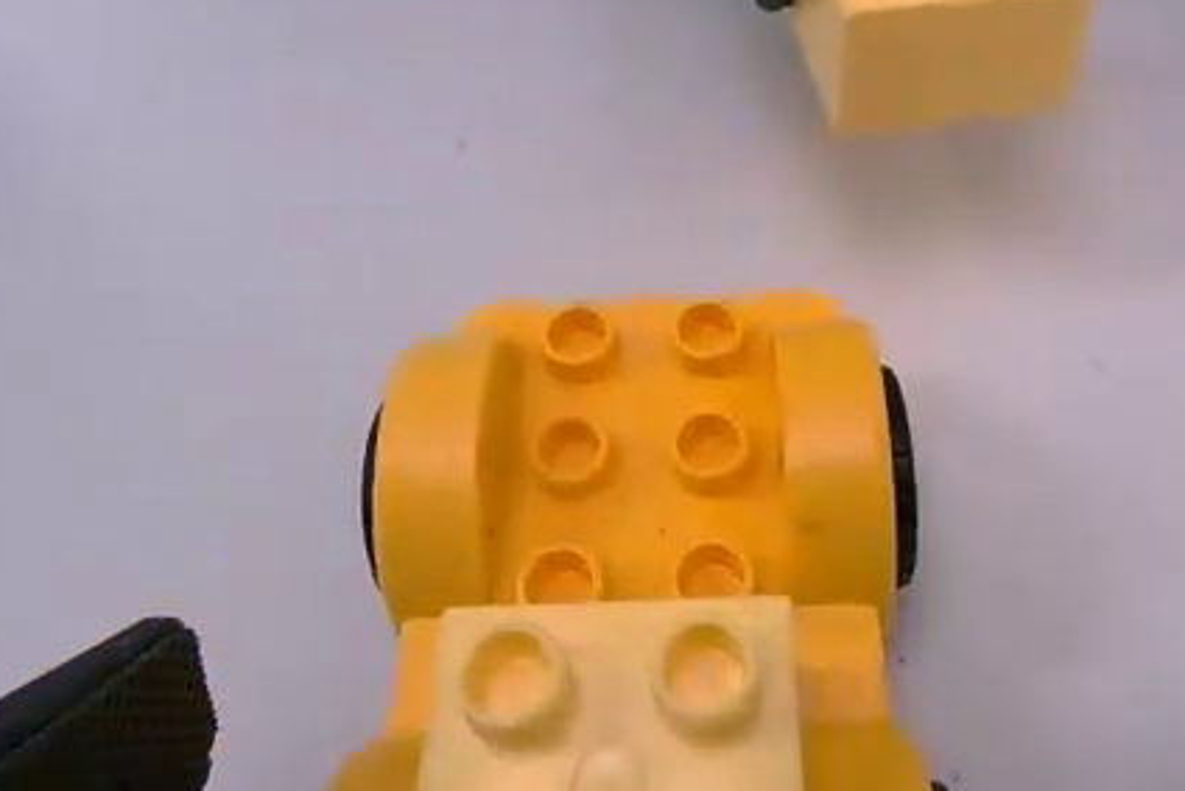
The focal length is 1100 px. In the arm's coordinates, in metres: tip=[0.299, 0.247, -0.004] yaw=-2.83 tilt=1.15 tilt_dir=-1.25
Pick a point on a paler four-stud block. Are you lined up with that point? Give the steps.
Paler four-stud block: pixel (607, 781)
Going straight down, the gripper lands at: (732, 674)
Offset right in the image: about -0.009 m
Offset up in the image: about -0.010 m
Image right, in the arm's axes = (cos(yaw), sin(yaw)) = (cos(-2.83), sin(-2.83)) = (-0.952, -0.307)
Image up, in the arm's axes = (-sin(yaw), cos(yaw)) = (0.307, -0.952)
Move = offset right * image right + offset up * image up = -0.009 * (-0.952, -0.307) + (-0.010) * (0.307, -0.952) = (0.005, 0.012) m
Goal = tip + move = (0.299, 0.247) + (0.005, 0.012) = (0.304, 0.259) m
Length of the move = sqrt(0.005^2 + 0.012^2) = 0.013 m
Lined up (within 0.02 m)? 0.013 < 0.02, so yes
